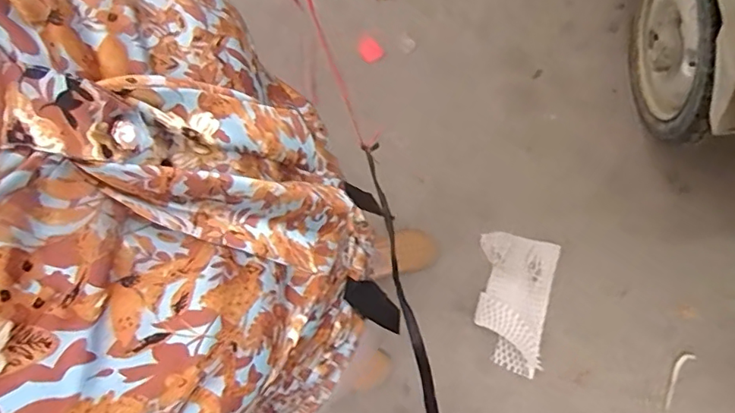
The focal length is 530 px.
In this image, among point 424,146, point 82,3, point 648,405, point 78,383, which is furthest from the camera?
point 424,146

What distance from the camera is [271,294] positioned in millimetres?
264

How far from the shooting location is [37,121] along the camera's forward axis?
0.560 feet

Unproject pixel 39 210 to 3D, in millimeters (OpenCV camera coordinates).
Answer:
(-113, 1, 180)

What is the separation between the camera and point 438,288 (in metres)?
1.442

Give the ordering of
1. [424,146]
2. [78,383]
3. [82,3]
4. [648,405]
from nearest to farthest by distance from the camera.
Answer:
[78,383] < [82,3] < [648,405] < [424,146]

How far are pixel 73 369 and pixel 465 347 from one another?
1.314 metres

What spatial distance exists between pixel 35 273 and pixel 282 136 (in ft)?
0.442

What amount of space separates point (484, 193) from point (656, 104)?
0.470m

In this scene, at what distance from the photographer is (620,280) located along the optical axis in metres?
1.338

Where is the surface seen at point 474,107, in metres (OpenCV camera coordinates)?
(0.307, -0.285, 1.520)

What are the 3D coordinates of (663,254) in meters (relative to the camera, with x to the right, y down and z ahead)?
(0.738, 0.120, 1.330)

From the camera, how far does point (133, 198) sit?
206 millimetres

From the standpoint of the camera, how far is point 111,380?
0.198 metres

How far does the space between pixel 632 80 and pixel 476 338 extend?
803mm

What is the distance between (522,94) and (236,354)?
1412mm

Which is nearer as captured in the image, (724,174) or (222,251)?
(222,251)

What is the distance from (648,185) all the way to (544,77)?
40.8 cm

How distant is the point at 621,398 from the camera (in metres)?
1.303

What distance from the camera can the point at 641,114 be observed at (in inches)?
54.57

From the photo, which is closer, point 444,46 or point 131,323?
point 131,323

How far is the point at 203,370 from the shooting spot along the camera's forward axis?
221mm
